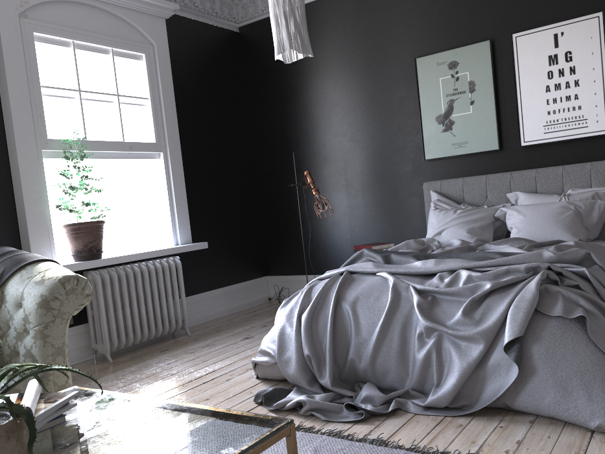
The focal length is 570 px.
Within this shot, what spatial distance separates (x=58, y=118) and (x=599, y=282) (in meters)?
4.44

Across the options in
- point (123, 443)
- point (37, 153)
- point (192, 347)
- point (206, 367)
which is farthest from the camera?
point (192, 347)

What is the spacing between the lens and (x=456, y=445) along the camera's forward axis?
267cm

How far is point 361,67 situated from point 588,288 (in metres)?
4.06

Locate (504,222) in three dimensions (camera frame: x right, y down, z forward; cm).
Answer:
(192, -4, 549)

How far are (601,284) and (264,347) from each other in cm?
208

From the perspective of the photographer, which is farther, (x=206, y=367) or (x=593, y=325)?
(x=206, y=367)

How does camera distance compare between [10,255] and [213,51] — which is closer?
[10,255]

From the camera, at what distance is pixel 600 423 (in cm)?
260

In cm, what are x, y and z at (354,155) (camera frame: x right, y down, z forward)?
(59, -81, 662)

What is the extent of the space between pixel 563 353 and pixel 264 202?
16.4 ft

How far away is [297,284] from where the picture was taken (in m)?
7.21

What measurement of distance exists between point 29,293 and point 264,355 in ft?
5.01

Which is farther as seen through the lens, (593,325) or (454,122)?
(454,122)

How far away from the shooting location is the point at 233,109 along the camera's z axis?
719 centimetres

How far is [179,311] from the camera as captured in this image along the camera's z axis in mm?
5699

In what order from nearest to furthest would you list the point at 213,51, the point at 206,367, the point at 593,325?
the point at 593,325, the point at 206,367, the point at 213,51

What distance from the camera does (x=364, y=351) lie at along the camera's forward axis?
3.44m

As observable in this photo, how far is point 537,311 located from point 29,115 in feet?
13.7

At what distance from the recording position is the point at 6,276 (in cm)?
343

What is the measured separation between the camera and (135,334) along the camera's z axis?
5281 millimetres

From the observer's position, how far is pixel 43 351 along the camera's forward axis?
10.4ft

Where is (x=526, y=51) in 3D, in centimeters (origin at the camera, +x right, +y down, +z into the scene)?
(209, -164, 545)
